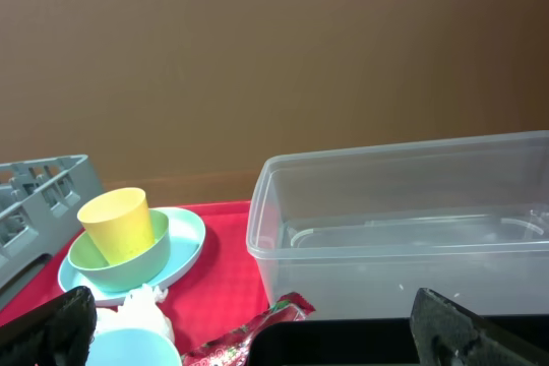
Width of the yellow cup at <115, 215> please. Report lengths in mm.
67mm
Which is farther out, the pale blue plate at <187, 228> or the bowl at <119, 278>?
the pale blue plate
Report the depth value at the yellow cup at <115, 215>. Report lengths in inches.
14.1in
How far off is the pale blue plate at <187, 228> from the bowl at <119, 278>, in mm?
114mm
